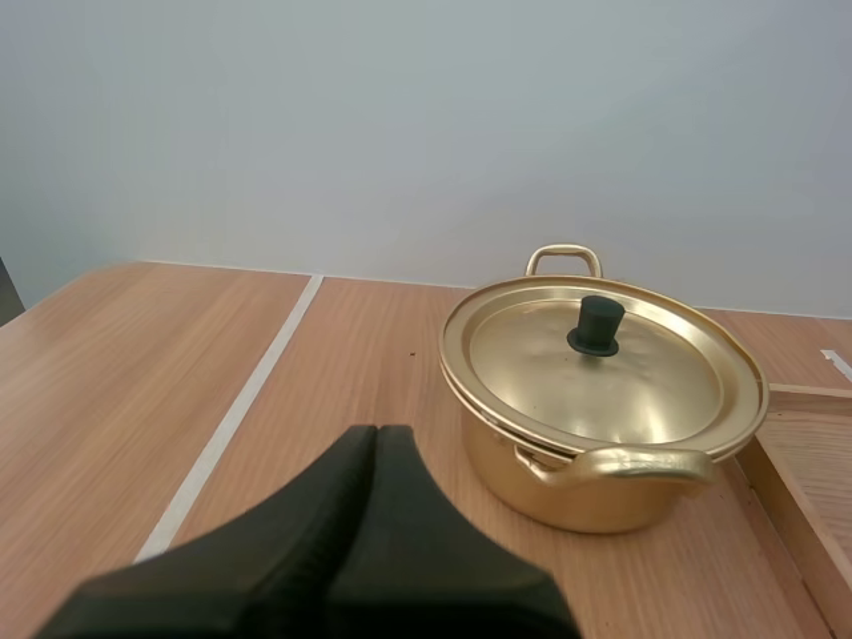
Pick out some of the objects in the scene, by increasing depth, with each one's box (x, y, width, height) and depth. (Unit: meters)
- gold metal pot: [441, 245, 327, 287], 0.242 m
- wooden tray: [738, 386, 114, 253], 0.302 m

